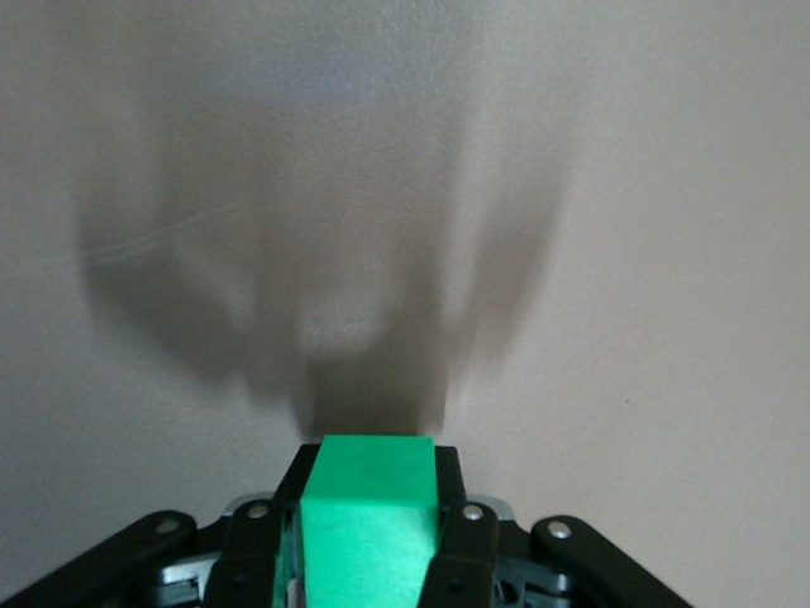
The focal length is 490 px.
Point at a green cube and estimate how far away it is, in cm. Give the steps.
Position in the image: (371, 508)
Endpoints: (300, 521), (437, 521)
Size in the image = 437 - 300 = 137 px
Actual size ≈ 3.4 cm
Depth = focal length * actual size / size in the image = 490 * 3.4 / 137 = 12.2 cm
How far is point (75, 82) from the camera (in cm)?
13.3
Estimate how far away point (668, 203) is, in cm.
15.5
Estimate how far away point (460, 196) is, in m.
0.150
